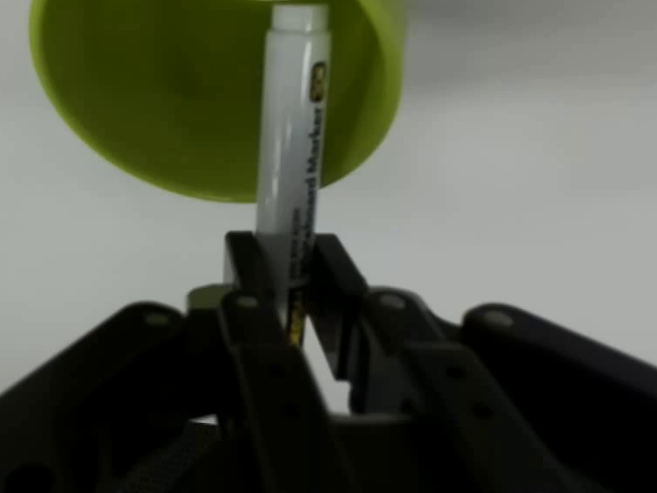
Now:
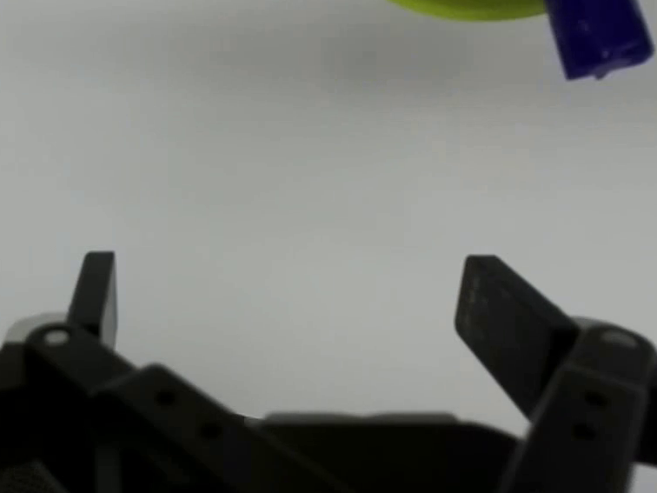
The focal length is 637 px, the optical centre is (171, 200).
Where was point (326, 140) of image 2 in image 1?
[235, 207]
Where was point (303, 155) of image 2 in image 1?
[221, 220]
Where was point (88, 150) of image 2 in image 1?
[37, 231]
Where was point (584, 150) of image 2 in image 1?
[466, 197]
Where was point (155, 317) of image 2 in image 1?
hidden
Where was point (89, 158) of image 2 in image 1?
[41, 237]
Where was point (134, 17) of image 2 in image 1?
[35, 127]
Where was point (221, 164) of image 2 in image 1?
[153, 233]
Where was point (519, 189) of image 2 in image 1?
[421, 232]
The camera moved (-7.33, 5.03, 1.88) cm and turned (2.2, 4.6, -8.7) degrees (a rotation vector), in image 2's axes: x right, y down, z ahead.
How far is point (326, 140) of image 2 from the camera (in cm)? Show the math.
In image 1: (235, 207)
Lens distortion: small
Corrected for the turn = (235, 207) rotated by (-2.2, -4.6, 8.7) degrees = (180, 237)
Disparity in x = 180 - 326 = -146 px
Pixels from centre = 180 - 171 = 9 px
Depth = (focal length * move right - pixels from centre * move ahead) / disparity = (637 * (-7.33) - 9 * 1.88) / (-146) = (-4669.21 - 16.92) / (-146) = -4686.13 / (-146) = 32.1 cm
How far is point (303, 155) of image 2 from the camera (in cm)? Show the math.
In image 1: (221, 220)
Lens distortion: small
Corrected for the turn = (221, 220) rotated by (-2.2, -4.6, 8.7) degrees = (165, 248)
Disparity in x = 165 - 303 = -138 px
Pixels from centre = 165 - 171 = -6 px
Depth = (focal length * move right - pixels from centre * move ahead) / disparity = (637 * (-7.33) - (-6) * 1.88) / (-138) = (-4669.21 - (-11.28)) / (-138) = -4657.93 / (-138) = 33.8 cm
